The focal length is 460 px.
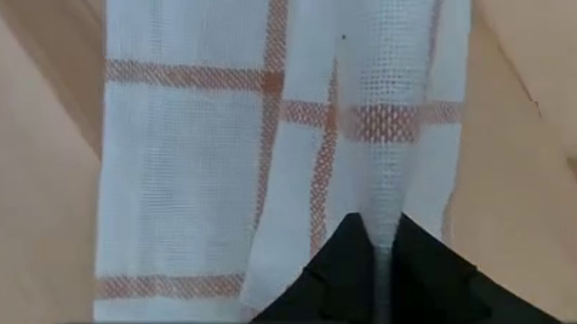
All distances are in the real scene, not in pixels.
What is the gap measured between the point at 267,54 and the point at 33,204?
8.4cm

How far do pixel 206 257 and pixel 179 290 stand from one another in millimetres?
13

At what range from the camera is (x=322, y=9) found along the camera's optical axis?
0.439 ft

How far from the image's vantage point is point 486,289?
66 millimetres

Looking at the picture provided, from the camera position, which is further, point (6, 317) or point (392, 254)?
point (6, 317)

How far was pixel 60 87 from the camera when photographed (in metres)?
0.145

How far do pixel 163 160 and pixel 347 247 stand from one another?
84 millimetres

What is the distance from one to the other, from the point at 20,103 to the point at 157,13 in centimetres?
4.8

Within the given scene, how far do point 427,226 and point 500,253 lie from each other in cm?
3.1

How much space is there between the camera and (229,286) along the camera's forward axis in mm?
152

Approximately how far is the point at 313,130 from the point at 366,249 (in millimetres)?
61

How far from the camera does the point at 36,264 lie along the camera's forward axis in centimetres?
14.8

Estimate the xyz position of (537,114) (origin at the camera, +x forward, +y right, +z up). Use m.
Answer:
(0.154, 0.088, 0.017)

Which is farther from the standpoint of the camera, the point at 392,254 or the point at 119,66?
the point at 119,66

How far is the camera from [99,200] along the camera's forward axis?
5.83 inches

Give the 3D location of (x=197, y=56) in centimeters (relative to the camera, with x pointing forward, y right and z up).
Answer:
(14.7, -2.8, 3.3)

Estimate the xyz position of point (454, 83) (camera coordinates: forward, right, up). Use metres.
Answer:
(0.149, 0.056, 0.026)

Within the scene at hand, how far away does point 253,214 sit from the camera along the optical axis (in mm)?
151

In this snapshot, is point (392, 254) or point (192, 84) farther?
point (192, 84)

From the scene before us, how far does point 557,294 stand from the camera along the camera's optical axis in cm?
15.9

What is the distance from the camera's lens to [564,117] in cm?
15.5
